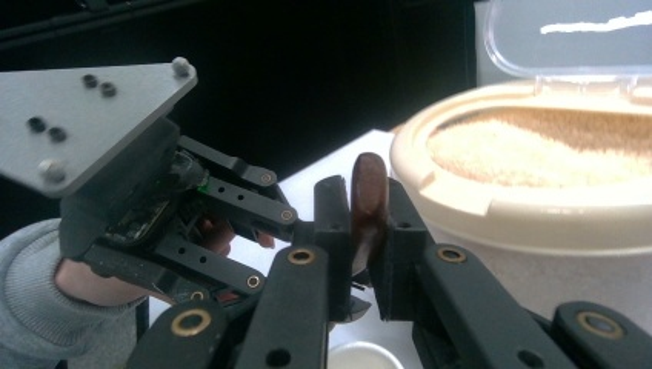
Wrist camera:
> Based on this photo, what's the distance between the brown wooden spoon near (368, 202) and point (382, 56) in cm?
149.3 centimetres
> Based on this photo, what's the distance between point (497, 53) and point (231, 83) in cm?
100.1 centimetres
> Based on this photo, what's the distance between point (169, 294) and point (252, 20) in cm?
117.3 centimetres
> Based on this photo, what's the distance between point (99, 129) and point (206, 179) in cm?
4.9 centimetres
